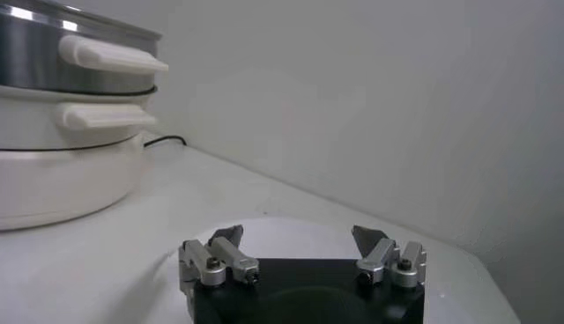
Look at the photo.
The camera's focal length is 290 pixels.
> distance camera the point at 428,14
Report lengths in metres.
0.466 m
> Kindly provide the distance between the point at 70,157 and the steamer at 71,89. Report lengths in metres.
0.070 m
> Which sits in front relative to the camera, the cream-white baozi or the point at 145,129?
I don't see a cream-white baozi.
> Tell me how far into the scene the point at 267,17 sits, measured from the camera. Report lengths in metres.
0.555 m
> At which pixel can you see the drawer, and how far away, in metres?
I can't see the drawer here.
